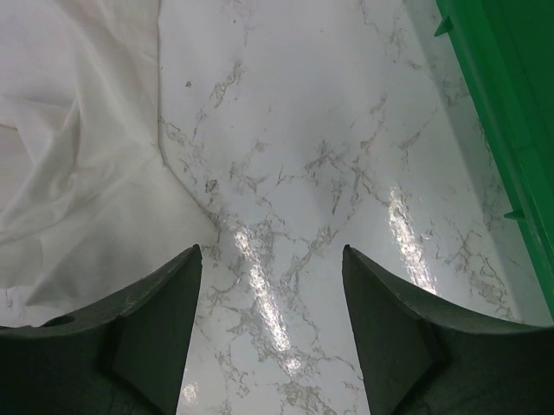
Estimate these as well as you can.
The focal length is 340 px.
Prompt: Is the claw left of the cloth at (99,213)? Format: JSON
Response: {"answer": false}

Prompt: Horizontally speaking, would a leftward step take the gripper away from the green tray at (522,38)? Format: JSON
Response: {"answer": true}

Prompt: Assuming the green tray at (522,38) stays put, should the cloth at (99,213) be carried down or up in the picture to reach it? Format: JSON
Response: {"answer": "up"}

